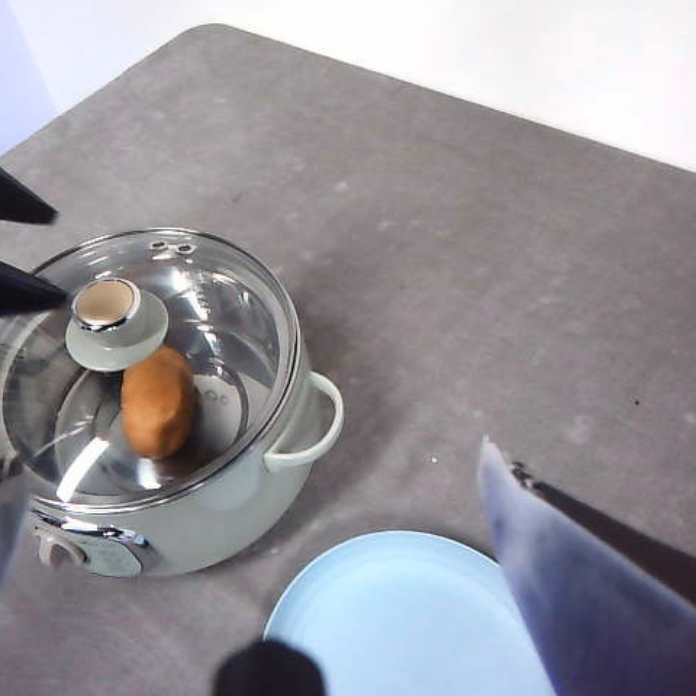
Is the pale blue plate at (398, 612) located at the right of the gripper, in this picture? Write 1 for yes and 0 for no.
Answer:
1
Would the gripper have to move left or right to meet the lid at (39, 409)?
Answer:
For the lid at (39, 409), it's left.
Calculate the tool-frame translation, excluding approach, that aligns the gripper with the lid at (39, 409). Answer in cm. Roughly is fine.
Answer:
You'd move 18 centimetres to the left and 16 centimetres down.
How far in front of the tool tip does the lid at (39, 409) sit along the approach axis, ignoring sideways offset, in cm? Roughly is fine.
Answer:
37 centimetres.
